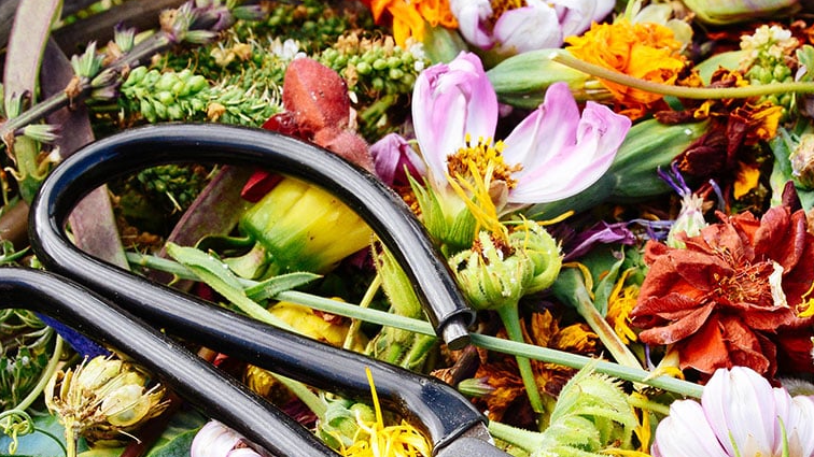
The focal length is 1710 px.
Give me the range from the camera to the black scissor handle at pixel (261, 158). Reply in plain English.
33.2 centimetres or so.
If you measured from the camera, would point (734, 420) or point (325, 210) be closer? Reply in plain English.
That's point (734, 420).
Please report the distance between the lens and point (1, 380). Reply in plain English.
It's 34.6 centimetres away.
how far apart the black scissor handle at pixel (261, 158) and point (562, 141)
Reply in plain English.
~6.0 centimetres
